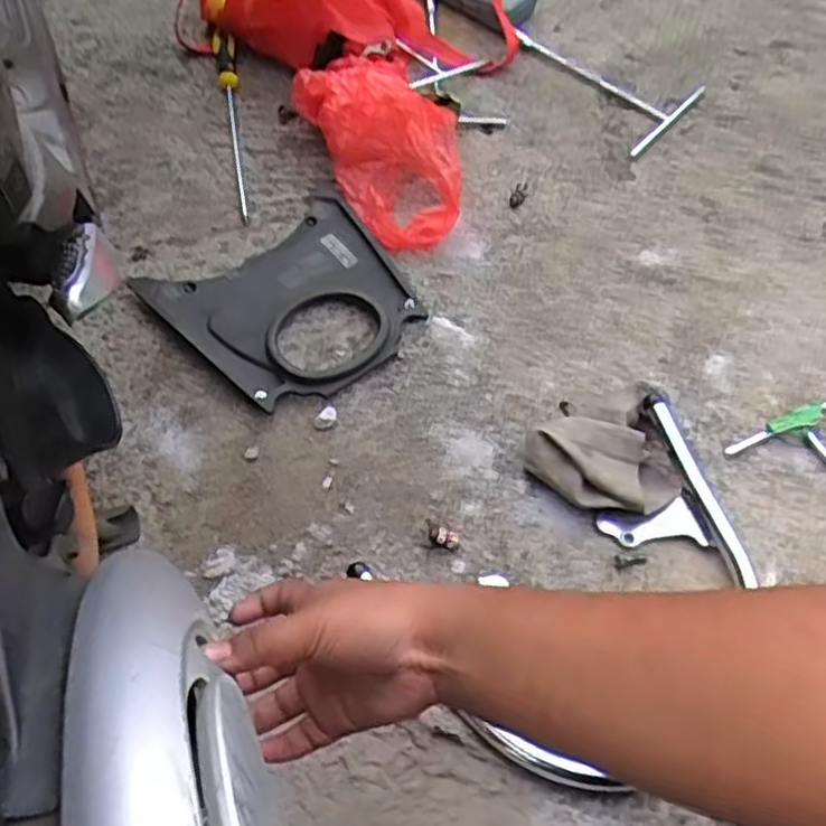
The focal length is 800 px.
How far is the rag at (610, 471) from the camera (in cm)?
78.3
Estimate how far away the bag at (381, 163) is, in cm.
98.1
